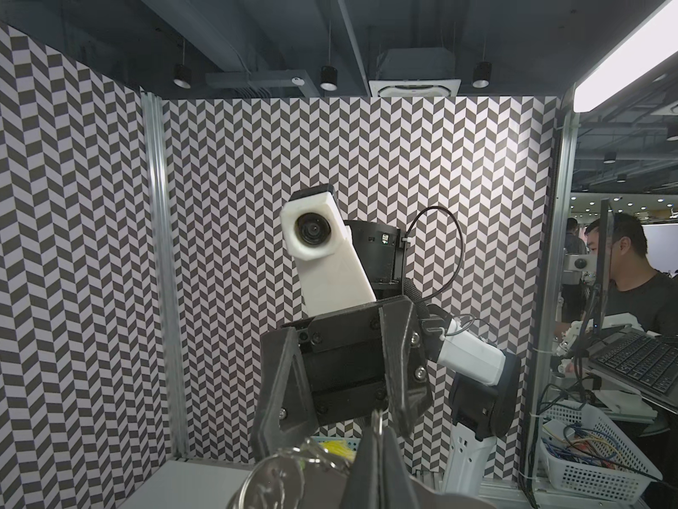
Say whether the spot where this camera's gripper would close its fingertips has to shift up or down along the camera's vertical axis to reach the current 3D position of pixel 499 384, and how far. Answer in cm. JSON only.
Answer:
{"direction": "down", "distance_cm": 11.8}

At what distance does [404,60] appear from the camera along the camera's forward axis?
234.3 centimetres

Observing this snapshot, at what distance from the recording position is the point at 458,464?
41.7cm

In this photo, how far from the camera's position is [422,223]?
2.180 feet

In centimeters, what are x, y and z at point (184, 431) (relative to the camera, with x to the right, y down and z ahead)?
(-43.3, 47.1, 82.1)

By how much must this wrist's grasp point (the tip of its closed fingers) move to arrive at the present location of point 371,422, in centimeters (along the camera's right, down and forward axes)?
(1.1, 3.9, 7.4)

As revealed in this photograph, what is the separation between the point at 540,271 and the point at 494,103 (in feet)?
1.21

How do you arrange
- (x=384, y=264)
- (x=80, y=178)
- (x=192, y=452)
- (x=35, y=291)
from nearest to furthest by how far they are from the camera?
(x=384, y=264)
(x=35, y=291)
(x=80, y=178)
(x=192, y=452)

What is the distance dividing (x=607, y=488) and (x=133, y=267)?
4.040ft

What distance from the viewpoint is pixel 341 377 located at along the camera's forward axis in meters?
0.19

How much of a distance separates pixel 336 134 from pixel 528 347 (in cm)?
66.4

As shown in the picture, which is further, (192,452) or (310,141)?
(192,452)

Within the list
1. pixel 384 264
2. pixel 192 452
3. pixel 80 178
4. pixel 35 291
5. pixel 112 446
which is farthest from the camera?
pixel 192 452

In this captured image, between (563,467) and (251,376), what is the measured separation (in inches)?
32.24

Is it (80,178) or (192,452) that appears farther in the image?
(192,452)

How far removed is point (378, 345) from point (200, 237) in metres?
0.70

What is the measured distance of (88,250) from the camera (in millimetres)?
618

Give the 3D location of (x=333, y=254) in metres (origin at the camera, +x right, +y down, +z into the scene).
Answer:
(-0.002, 0.001, 0.190)

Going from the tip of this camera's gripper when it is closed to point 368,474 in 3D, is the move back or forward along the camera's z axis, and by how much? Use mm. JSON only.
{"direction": "back", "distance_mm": 24}

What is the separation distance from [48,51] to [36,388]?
544 mm

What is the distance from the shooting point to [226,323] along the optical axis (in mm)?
784

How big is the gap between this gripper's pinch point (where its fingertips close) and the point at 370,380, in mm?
100

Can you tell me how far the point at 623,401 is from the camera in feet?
2.87

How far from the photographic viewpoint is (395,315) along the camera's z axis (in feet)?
0.55

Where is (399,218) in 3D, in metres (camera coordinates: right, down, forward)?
(0.151, -0.079, 0.680)

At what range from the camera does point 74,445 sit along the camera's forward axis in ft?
1.95
